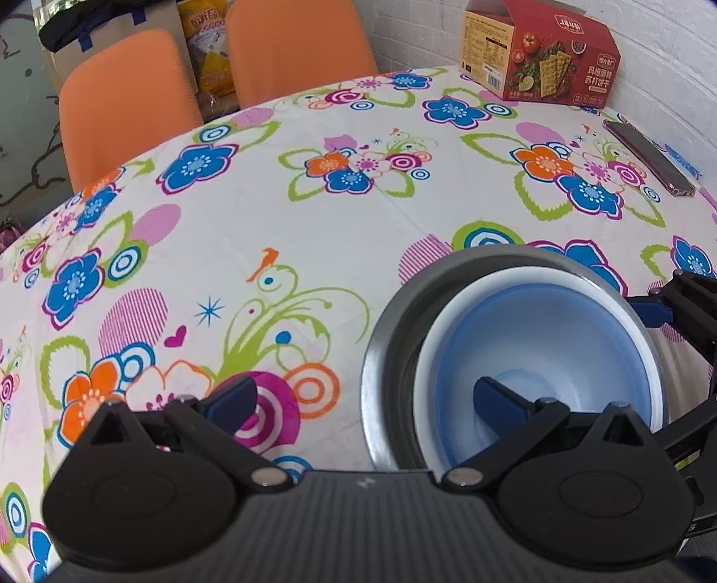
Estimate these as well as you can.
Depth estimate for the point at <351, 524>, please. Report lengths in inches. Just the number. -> 1.8
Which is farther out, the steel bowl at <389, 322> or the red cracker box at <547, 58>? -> red cracker box
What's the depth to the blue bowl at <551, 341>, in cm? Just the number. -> 14.3
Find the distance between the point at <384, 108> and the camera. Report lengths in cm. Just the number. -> 33.1
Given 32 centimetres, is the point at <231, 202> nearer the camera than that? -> yes
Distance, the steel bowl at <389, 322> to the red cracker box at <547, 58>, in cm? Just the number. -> 42.6
